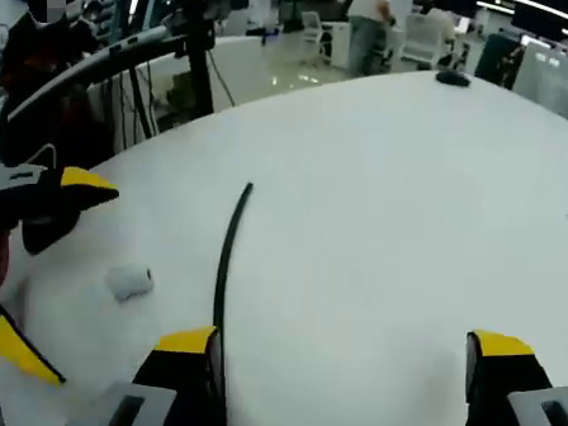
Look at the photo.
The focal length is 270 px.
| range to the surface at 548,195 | 19.4 centimeters. |
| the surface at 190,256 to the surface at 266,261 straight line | 5.8 centimeters. |
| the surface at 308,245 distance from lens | 18.6 centimeters. |
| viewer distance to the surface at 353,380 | 11.4 centimeters. |
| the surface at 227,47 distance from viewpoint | 148.3 centimeters. |
